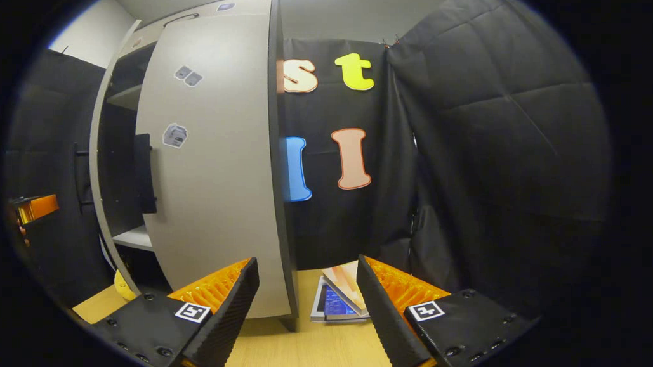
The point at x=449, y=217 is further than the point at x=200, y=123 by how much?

Depth difference is 49.4 cm.

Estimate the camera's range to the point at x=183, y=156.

I'd estimate 27.6 cm.

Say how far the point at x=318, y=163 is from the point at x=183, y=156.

Just about 69.3 cm.

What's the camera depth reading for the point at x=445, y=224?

That's 81.2 cm.

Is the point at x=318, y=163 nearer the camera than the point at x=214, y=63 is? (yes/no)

no

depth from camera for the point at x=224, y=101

It's about 29.2 cm away.

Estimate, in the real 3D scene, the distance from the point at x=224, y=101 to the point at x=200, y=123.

About 6.2 cm, straight-line.

